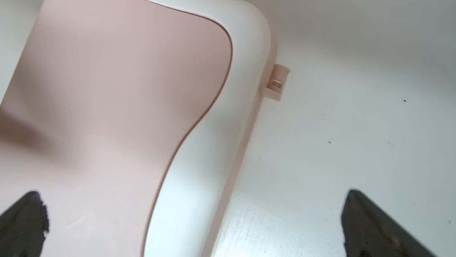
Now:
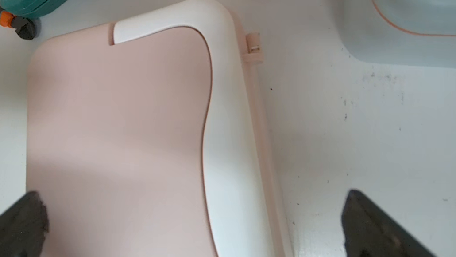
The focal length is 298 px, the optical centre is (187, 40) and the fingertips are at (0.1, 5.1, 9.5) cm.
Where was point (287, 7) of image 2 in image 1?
[450, 14]
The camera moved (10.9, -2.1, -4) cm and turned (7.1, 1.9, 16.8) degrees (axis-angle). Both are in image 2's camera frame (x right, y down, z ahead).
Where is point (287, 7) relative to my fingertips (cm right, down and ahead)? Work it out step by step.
Match in image 1: (450, 14)
Lens distortion: small
With the camera's turn undone = (450, 14) rotated by (-7.1, -1.9, -16.8) degrees = (416, -19)
Parallax in x = 416 - 287 = 129 px
Pixels from centre = 416 - 187 = 229 px
Depth = (focal length × move right - pixels from centre × move ahead) / parallax = (298 × 10.9 - 229 × (-4)) / 129 = (3248.2 - (-916)) / 129 = 4164.2 / 129 = 32.3 cm
Right of the camera ≈ 10.8 cm
Down from the camera ≈ -3.4 cm
Offset = (right, down, depth) - fingertips = (10.8, -3.4, 32.3) - (0.1, 5.1, 9.5) = (10.7, -8.5, 22.8) cm
Is that point where the fingertips would close? no
